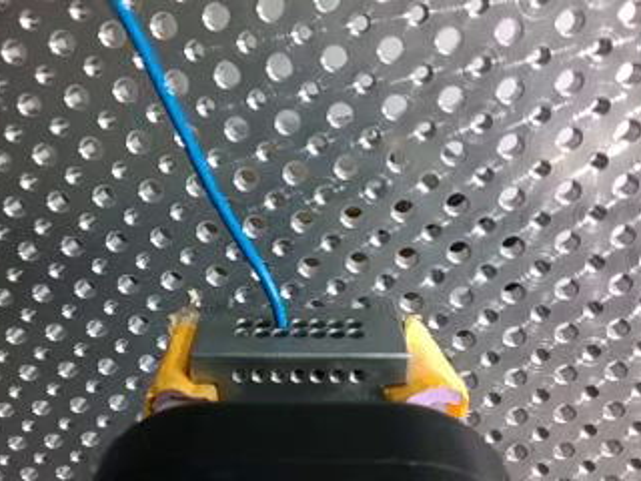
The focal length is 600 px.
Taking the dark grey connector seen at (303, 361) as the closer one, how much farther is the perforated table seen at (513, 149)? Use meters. 0.116 m
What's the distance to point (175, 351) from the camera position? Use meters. 0.123 m
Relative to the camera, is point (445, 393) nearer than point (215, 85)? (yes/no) yes
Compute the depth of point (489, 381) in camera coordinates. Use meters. 0.264 m
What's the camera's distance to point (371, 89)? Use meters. 0.223 m
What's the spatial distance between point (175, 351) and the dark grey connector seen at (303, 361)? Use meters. 0.029 m
